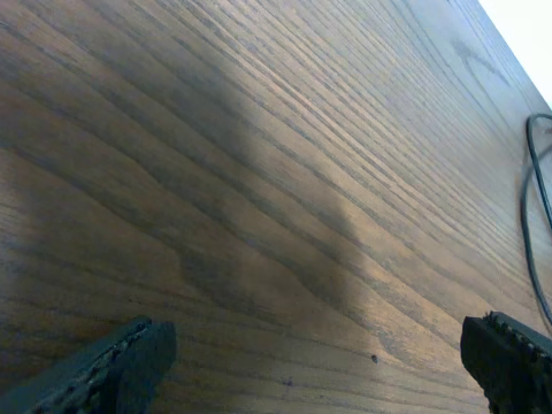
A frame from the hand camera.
What's the distance to the point at (x=248, y=324) from the camera position? No need to be exact. -> 122 mm
Please compare the point at (x=224, y=147) and the point at (x=476, y=385) and say which is nearer to the camera. -> the point at (x=224, y=147)
What's the depth of the point at (x=430, y=167) in this frame? No need to be exact. -> 217 mm
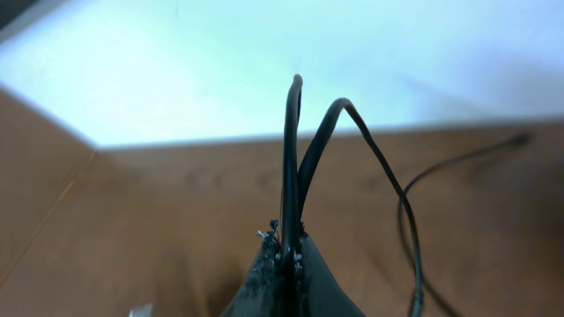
What's the distance to the point at (x=538, y=162) from the camera position? No need to be exact. -> 358 mm
Please compare the point at (x=412, y=236) and the point at (x=491, y=263) and say which is nearer to the camera. -> the point at (x=491, y=263)
What's the depth of the point at (x=478, y=278) in this frame? No need to be exact. -> 316 mm
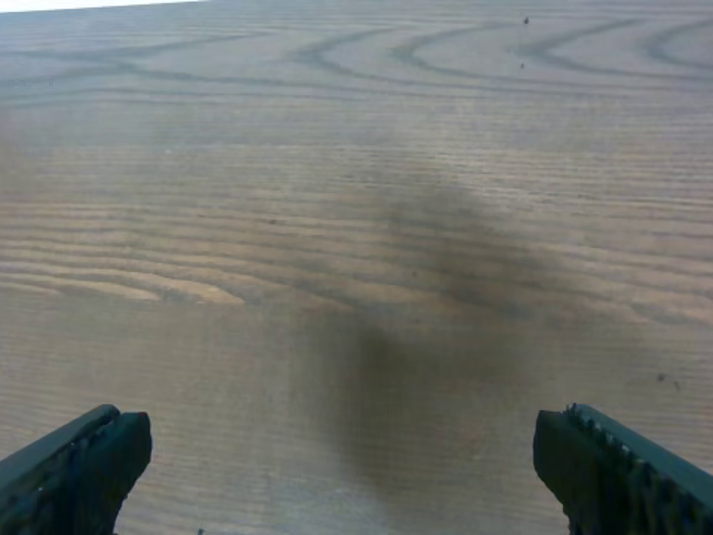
What's the distance to the point at (x=600, y=439) from the camera position? No need to be exact. -> 82 mm
Please compare the point at (x=177, y=106) and the point at (x=266, y=235) and say which is nearer to the camera. -> the point at (x=266, y=235)
What's the depth of the point at (x=15, y=254) in this frame? No need to be exact. -> 357 mm
